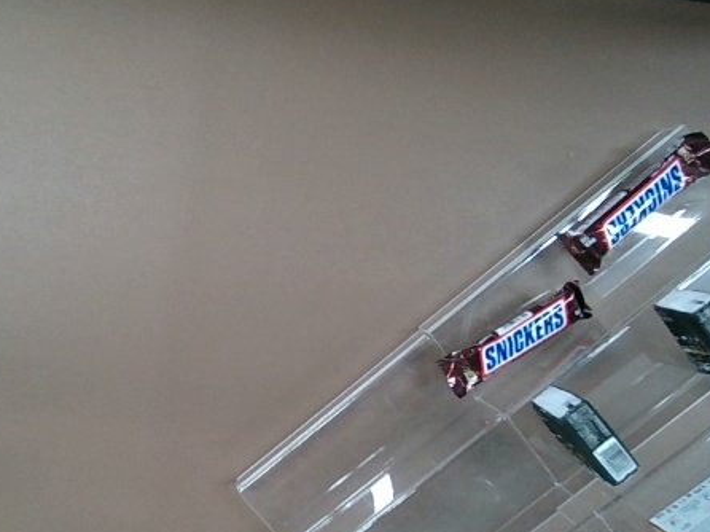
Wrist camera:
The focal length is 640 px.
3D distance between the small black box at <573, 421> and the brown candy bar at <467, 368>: 9.5 centimeters.
